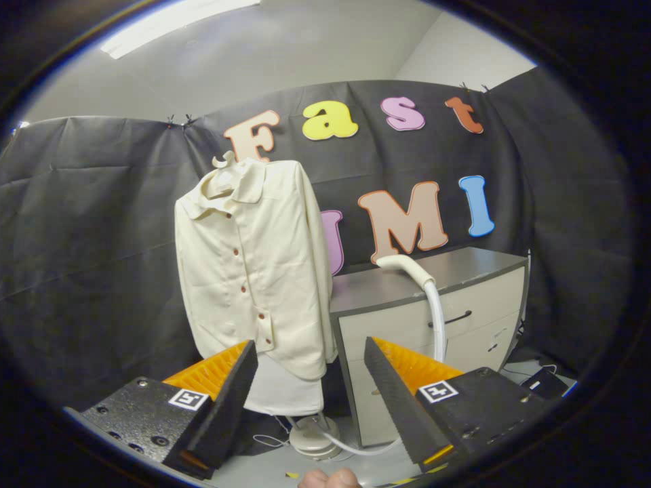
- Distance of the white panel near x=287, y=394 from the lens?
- About 46.5 cm from the camera.
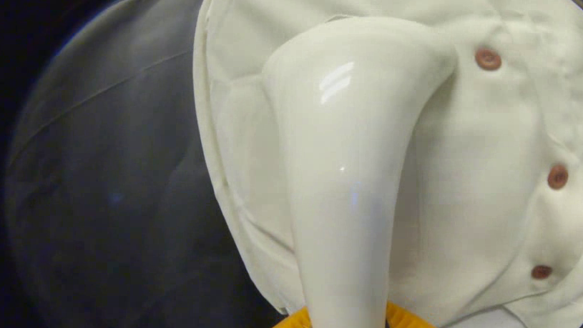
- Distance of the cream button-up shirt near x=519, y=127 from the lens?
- About 8.0 cm from the camera.
